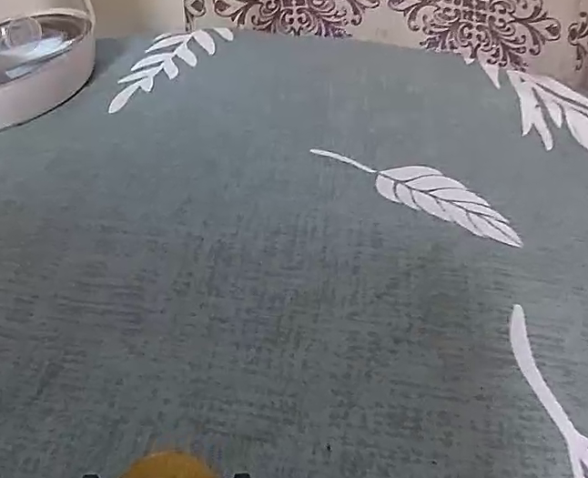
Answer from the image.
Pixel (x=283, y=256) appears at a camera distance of 222 millimetres.
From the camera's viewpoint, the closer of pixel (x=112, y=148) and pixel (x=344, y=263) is pixel (x=344, y=263).
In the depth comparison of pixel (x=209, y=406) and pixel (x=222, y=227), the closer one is pixel (x=209, y=406).
